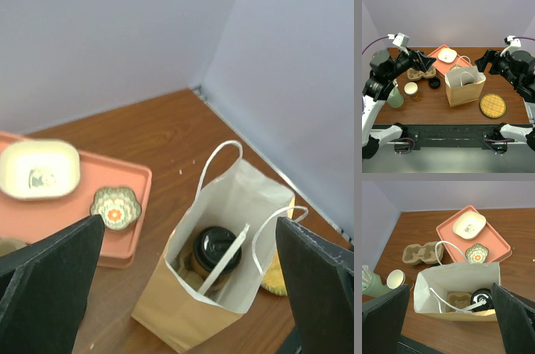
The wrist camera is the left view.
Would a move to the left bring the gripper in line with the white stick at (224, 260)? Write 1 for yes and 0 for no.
0
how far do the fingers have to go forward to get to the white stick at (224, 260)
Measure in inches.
5.4in
